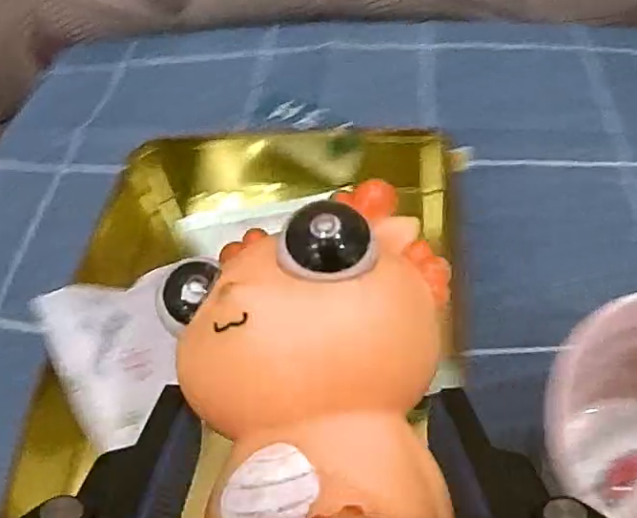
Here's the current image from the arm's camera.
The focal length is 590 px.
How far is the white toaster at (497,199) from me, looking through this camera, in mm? This photo doesn't show any white toaster.
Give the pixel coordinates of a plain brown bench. I'd need a view that shows the plain brown bench, and this one doesn't.
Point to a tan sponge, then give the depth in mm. I don't see any tan sponge in this image.
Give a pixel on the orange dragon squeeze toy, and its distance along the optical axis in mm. (323,376), 96 mm
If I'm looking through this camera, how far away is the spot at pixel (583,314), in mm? 273 mm
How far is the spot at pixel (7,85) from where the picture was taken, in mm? 513 mm
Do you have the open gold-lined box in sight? yes
